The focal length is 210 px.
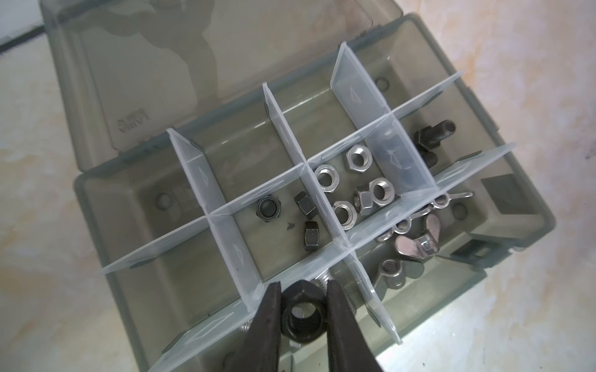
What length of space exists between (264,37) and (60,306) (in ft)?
0.96

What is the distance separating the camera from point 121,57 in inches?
8.22

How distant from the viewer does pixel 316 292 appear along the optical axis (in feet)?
0.30

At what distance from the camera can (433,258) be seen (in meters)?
0.19

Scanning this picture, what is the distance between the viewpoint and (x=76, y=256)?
179 mm

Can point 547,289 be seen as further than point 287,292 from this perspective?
Yes

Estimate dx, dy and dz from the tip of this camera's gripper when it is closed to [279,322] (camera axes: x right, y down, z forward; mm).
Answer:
(-8, 5, -8)

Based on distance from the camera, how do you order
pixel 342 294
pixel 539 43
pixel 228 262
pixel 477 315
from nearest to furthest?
pixel 342 294, pixel 228 262, pixel 477 315, pixel 539 43

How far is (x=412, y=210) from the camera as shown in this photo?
0.14 meters

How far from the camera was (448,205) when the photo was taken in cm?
20.2

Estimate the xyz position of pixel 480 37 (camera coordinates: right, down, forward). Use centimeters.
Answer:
(20.6, -15.1, 23.9)

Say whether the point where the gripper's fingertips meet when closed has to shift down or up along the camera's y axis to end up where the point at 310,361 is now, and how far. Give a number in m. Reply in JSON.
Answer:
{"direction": "down", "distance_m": 0.081}

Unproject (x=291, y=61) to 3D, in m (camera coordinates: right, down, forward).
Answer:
(-0.010, -0.114, 0.219)

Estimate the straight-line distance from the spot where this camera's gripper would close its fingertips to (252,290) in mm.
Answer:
64

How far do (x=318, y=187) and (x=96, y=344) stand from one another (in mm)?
217

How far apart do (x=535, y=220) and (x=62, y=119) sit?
423 millimetres

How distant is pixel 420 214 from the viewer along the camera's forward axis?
0.19 m

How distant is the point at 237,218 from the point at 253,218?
0.01m

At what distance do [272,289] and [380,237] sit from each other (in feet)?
0.38

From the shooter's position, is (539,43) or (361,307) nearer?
(361,307)

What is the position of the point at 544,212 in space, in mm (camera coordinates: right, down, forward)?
(185, 25, 158)

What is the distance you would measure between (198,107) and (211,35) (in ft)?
0.25

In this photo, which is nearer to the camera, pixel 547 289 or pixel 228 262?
pixel 228 262

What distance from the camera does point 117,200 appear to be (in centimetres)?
16.8

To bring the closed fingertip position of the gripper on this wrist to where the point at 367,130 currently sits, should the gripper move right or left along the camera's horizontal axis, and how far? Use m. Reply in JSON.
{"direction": "right", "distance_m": 0.051}

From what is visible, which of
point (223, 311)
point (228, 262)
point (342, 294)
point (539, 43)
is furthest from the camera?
point (539, 43)

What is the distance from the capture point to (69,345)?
6.61 inches
